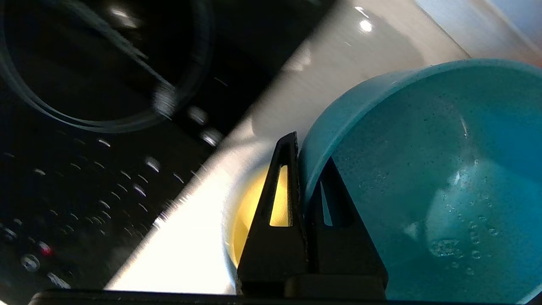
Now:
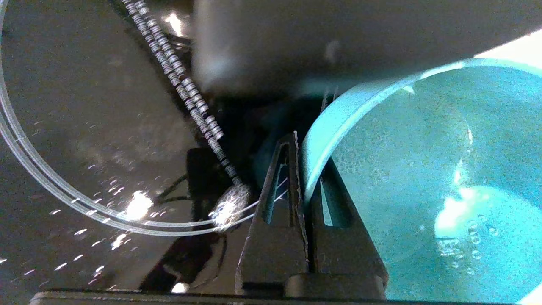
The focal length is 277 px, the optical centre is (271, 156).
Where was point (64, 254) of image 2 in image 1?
[68, 160]
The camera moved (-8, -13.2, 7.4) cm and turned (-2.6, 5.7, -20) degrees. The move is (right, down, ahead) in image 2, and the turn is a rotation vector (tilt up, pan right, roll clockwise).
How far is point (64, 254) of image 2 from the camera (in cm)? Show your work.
Same point in image 1: (68, 160)
Lens distortion: small
Corrected for the turn = (68, 160) rotated by (2.6, -5.7, 20) degrees = (36, 66)
Shift in y = 66 - 254 = -188 px
Pixels from centre = 66 - 156 = -90 px
Depth = (focal length * move down - pixels from centre * move ahead) / shift = (277 * (-13.2) - (-90) * 7.4) / (-188) = (-3656.4 - (-666)) / (-188) = -2990.4 / (-188) = 15.9 cm
